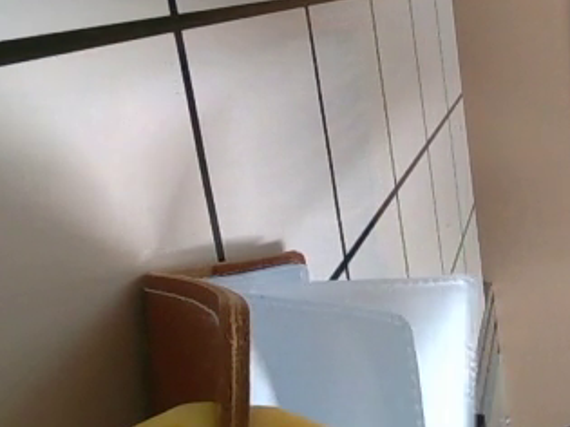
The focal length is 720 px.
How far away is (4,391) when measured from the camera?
11.0 centimetres

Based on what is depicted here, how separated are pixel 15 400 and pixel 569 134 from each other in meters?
0.650

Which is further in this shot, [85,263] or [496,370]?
[496,370]

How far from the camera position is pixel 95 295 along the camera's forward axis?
0.437ft

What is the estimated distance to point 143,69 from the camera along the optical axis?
153 mm

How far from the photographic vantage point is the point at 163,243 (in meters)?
0.157

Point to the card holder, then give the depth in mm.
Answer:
(194, 341), 127 mm

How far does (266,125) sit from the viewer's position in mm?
216

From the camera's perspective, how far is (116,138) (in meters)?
0.142

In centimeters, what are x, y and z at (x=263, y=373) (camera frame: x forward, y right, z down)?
(16.3, -0.5, 3.6)

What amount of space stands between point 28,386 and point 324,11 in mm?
202

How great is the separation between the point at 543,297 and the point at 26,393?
2.243 feet

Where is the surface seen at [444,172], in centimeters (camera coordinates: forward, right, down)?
(51.8, 11.2, -2.9)

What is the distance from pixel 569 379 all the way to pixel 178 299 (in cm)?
70.3

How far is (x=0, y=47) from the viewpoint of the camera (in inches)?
4.40

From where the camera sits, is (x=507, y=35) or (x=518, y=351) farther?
(x=518, y=351)

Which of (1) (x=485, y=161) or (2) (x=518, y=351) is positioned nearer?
(1) (x=485, y=161)

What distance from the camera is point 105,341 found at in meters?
0.136
